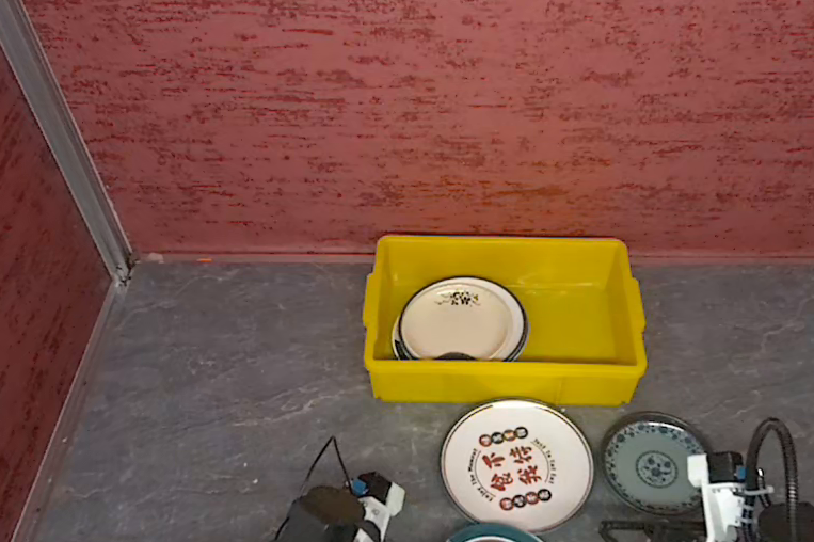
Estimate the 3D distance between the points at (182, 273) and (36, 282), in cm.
22.9
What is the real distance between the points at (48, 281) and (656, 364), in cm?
87.1
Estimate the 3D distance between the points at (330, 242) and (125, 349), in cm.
35.3
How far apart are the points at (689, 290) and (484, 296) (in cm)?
34.1
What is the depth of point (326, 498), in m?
0.715
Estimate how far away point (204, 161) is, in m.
1.136
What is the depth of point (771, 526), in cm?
66.5
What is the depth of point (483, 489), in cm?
98.1
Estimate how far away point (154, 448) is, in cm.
102.4
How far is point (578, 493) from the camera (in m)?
0.969
